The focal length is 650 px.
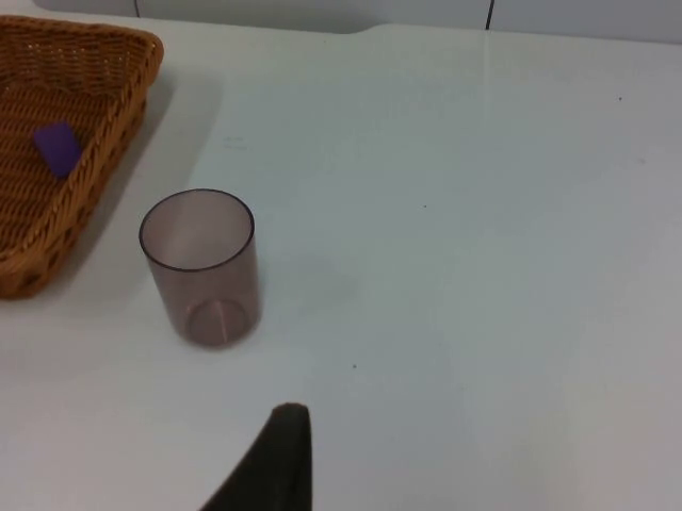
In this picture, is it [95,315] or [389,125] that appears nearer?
[95,315]

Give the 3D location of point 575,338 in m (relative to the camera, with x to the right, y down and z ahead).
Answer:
(0.168, 0.046, 0.464)

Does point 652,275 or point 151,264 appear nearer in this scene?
point 151,264

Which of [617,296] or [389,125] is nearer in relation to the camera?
[617,296]

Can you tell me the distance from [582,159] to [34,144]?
491mm

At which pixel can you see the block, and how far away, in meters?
(55,148), 0.526 meters

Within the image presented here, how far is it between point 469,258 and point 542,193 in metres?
0.105

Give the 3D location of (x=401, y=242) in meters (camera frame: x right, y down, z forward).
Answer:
(0.049, -0.026, 0.522)

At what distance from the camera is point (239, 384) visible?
17.08 inches

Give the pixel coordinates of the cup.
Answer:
(201, 267)

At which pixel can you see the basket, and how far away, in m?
[107, 160], 0.508 m

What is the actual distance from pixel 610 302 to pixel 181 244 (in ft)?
1.027

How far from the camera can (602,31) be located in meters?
0.723

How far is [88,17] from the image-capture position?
741 mm

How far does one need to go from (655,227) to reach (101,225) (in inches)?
17.78

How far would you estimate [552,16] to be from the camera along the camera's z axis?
2.348ft

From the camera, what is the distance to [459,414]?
0.422 m

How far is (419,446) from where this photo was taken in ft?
1.337

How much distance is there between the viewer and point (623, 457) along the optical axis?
40.6 cm

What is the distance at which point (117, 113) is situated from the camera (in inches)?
20.49
